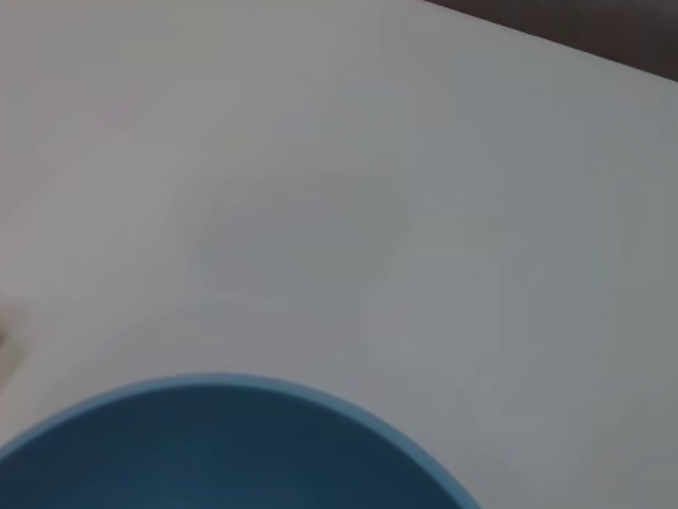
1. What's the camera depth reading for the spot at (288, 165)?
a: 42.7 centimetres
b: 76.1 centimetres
a: 42.7 centimetres
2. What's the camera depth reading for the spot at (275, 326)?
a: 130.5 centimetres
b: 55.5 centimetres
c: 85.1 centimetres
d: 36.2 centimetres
d: 36.2 centimetres
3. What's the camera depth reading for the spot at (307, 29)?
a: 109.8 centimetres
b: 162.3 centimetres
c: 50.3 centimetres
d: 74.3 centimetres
c: 50.3 centimetres
